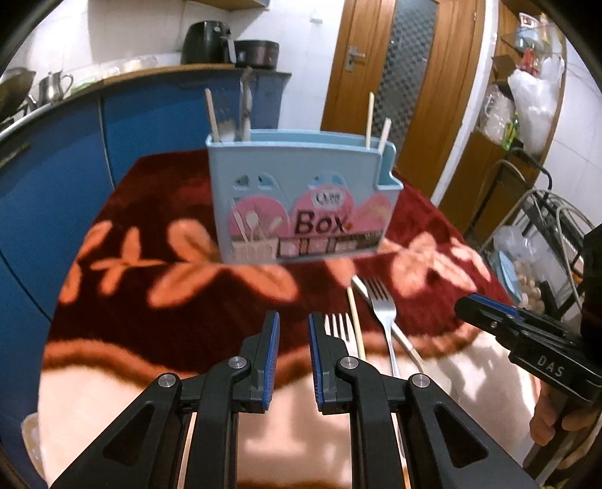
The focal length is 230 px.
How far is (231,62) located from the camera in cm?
78.6

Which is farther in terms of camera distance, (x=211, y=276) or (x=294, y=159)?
(x=211, y=276)

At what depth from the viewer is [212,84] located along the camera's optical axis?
66.2 centimetres

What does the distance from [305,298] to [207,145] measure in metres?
0.15

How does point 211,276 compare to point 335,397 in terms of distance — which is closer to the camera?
point 335,397

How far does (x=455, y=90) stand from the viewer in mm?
870

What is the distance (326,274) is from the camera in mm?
225

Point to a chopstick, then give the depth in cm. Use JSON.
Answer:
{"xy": [356, 320], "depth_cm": 18.6}

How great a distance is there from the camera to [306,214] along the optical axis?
0.20 meters

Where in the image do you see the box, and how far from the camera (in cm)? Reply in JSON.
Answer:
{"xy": [301, 199], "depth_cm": 18.9}

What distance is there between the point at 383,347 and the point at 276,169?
16.7cm

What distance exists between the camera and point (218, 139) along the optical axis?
181 millimetres

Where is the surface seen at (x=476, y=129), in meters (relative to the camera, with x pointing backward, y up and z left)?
(-0.858, 0.717, -1.014)

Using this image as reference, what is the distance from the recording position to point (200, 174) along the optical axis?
34.0 cm

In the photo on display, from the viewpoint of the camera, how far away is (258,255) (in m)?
0.22

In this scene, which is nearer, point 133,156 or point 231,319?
point 231,319

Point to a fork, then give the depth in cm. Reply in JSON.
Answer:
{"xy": [382, 312], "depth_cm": 19.0}

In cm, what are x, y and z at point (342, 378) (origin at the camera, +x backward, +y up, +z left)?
(-7.3, -4.3, -1.6)

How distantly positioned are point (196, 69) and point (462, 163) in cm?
139.7

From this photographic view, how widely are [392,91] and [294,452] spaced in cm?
158.8
